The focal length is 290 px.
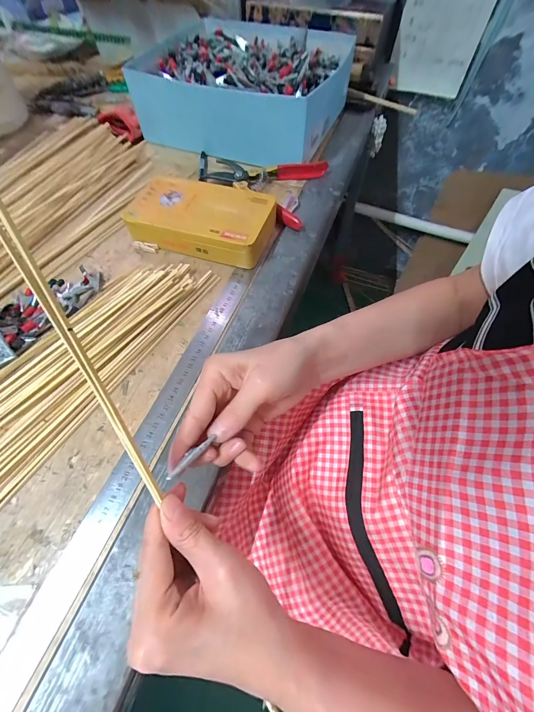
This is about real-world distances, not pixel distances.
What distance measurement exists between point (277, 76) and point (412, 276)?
0.89 metres

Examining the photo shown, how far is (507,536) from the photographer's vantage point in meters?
0.16

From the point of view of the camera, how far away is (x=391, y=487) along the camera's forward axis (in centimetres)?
26.0

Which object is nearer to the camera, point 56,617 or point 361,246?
point 56,617

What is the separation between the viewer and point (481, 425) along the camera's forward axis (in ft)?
0.63

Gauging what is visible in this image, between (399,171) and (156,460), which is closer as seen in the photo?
(156,460)

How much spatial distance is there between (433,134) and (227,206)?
817 mm

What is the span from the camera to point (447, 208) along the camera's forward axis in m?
1.00

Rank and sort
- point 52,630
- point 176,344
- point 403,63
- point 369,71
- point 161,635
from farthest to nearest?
point 403,63
point 369,71
point 176,344
point 52,630
point 161,635

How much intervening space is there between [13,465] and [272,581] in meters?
0.28

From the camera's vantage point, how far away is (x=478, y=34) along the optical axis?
67.4 centimetres

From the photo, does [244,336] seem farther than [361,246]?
No

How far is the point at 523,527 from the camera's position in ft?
0.52

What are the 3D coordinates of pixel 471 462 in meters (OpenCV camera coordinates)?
(0.132, 0.069, 0.187)

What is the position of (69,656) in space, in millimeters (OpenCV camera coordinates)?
(-137, 209, 197)

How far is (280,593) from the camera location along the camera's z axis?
299mm

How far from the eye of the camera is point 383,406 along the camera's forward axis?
12.76 inches

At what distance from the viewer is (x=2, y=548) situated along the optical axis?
23.2 centimetres

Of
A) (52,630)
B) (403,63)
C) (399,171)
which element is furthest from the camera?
(399,171)

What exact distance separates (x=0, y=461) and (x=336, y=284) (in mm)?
1210

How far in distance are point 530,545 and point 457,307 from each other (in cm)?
23.1

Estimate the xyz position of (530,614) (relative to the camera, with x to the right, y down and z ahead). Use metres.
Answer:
(0.131, 0.129, 0.143)

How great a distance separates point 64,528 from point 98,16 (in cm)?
102.7
